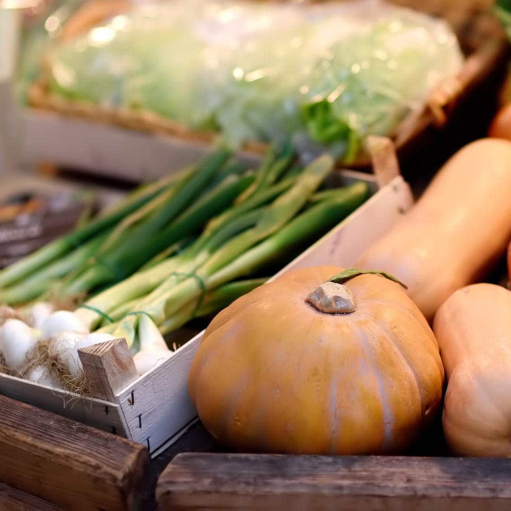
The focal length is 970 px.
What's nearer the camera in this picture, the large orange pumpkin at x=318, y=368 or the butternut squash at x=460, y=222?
the large orange pumpkin
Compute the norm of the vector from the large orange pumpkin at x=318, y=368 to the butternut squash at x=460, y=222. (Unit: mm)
335 mm
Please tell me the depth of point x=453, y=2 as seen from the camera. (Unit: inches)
58.7 in
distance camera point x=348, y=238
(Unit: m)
1.088 m
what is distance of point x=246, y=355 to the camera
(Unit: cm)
81.6 cm
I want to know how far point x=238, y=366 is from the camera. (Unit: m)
0.815 m
